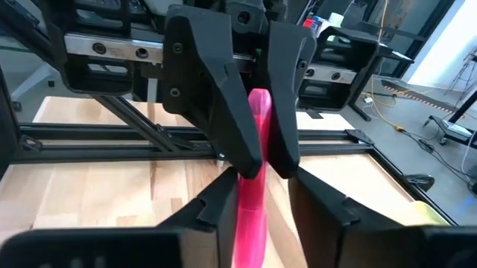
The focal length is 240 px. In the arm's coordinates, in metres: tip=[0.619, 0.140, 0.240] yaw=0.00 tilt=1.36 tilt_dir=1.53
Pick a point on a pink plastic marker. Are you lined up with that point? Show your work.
Pink plastic marker: pixel (252, 208)
Going straight down, the gripper lands at: (266, 174)
Gap right in the image ≈ -0.004 m
Gap up in the image ≈ -0.013 m
Image right, in the arm's axes = (cos(yaw), sin(yaw)) = (cos(0.00), sin(0.00)) = (1.000, 0.000)
Image up, in the arm's axes = (-sin(yaw), cos(yaw)) = (0.000, 1.000)
Move = gap right × image right + gap up × image up = -0.004 × (1.000, 0.000) + (-0.013) × (0.000, 1.000) = (-0.004, -0.013) m
Goal = tip + move = (0.619, 0.140) + (-0.004, -0.013) = (0.615, 0.127) m
Distance to move = √((-0.004)² + (-0.013)²) = 0.014 m
Lined up (within 0.02 m)? 0.014 < 0.02, so yes
